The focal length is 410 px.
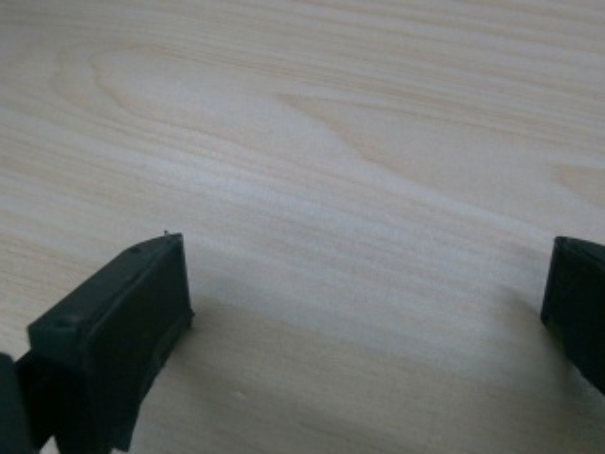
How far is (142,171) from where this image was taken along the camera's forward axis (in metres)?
0.124

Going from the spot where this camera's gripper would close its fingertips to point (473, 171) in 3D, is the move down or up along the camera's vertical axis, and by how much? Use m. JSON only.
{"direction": "up", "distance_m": 0.023}

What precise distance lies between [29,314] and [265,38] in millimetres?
114

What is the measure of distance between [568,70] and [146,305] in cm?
14.9

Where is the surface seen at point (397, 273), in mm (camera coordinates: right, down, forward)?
(25, 12, 104)

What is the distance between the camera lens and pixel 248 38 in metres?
0.151

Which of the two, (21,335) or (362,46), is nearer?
(21,335)

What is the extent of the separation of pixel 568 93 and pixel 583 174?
3.3 centimetres

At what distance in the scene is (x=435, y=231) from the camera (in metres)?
0.109

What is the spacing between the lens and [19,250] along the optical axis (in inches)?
4.50

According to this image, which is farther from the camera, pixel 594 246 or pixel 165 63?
pixel 165 63

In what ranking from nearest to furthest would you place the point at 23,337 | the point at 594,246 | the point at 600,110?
the point at 594,246 → the point at 23,337 → the point at 600,110

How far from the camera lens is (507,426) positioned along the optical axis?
8.5cm

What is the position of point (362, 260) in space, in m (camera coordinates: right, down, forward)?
(0.016, 0.009, 0.106)

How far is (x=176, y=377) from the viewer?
95 millimetres

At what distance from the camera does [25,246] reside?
11.5 centimetres

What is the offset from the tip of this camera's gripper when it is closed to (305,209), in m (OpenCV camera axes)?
(-0.016, -0.011, 0.003)

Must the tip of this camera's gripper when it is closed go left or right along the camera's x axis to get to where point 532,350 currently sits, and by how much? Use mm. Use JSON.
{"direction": "right", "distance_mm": 37}

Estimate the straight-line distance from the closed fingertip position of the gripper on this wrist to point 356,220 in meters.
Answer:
0.008

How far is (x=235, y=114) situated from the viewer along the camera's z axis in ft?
0.437

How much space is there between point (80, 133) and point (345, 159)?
0.084 metres

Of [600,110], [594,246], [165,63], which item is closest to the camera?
[594,246]

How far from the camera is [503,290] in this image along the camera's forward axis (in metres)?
0.100

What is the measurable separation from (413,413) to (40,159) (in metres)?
0.126

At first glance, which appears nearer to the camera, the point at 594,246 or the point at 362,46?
the point at 594,246

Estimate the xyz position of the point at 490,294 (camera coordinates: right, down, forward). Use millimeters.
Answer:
(47, 17, 99)

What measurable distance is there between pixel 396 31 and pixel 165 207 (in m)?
0.103
